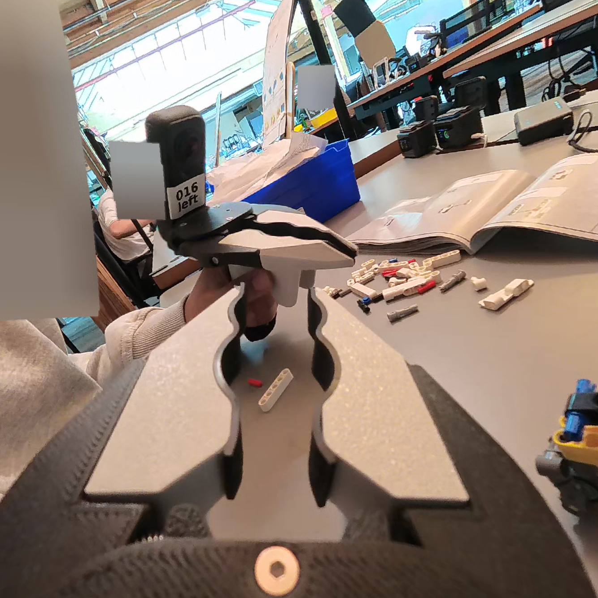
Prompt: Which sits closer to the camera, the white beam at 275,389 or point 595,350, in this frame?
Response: Point 595,350

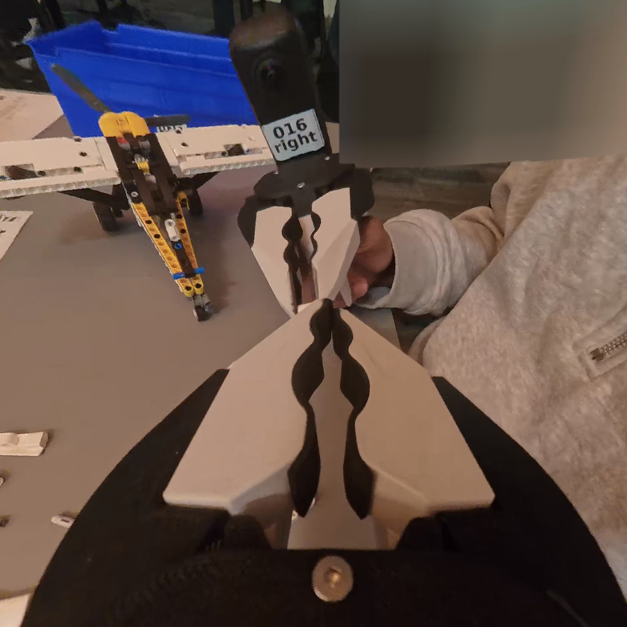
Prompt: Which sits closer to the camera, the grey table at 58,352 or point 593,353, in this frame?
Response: Point 593,353

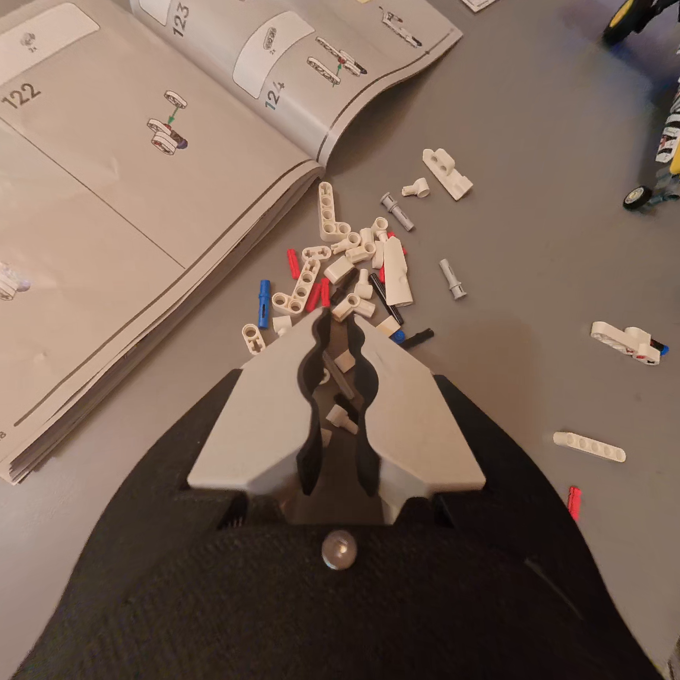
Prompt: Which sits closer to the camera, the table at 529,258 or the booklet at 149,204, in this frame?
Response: The booklet

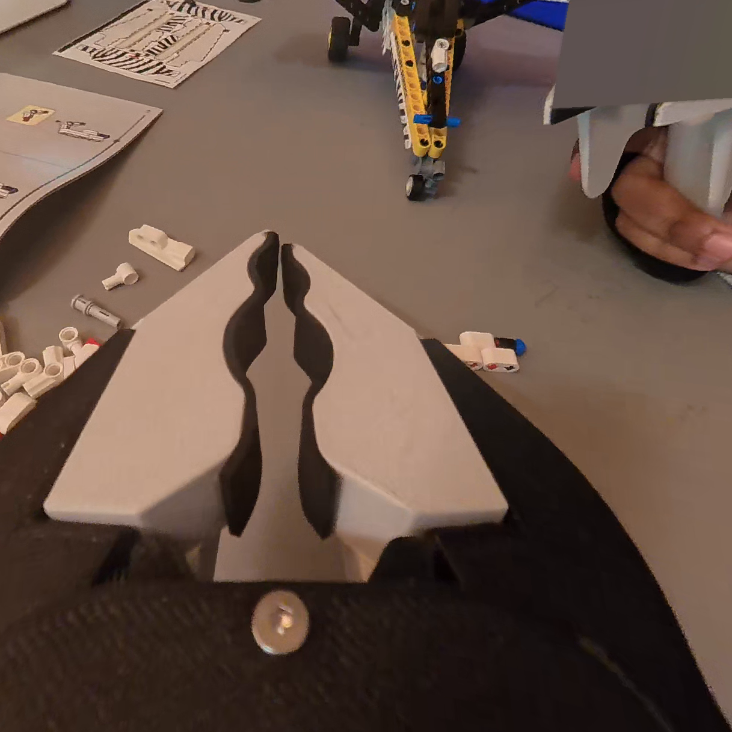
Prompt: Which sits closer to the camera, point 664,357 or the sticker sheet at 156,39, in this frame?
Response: Point 664,357

